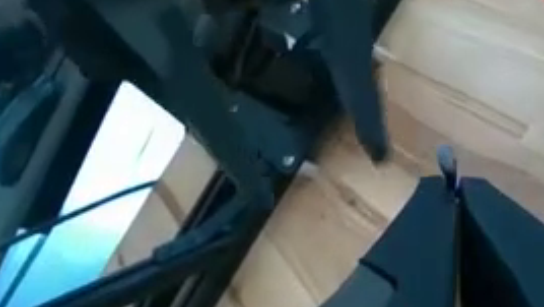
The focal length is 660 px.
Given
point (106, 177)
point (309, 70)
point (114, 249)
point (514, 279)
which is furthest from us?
point (106, 177)

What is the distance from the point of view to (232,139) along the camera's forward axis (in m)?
0.153

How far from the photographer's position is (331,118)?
523mm

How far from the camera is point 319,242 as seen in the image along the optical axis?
490 mm

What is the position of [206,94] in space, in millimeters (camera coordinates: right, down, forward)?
(-14, -13, 152)

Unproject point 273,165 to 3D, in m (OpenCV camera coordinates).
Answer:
(0.003, 0.009, 0.528)

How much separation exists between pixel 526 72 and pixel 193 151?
0.359m

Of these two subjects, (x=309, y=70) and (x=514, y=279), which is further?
(x=309, y=70)

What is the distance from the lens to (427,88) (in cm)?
45.7

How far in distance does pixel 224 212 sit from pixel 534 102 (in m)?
0.266

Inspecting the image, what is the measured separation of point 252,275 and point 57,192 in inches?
13.63

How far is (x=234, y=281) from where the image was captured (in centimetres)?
55.1

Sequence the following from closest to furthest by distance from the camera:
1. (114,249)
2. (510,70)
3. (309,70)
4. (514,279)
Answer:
(514,279), (510,70), (309,70), (114,249)

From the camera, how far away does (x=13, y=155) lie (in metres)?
0.796

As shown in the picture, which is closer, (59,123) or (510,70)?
(510,70)

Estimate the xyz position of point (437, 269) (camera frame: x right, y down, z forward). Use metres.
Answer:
(0.018, 0.012, 0.070)

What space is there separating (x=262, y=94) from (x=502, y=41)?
18.7cm

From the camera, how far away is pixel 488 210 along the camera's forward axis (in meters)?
0.086

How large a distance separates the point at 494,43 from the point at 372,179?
0.129 m

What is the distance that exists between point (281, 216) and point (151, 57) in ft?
1.272

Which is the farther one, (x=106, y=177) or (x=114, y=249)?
(x=106, y=177)

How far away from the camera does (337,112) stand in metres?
0.523

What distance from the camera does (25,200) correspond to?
0.776m
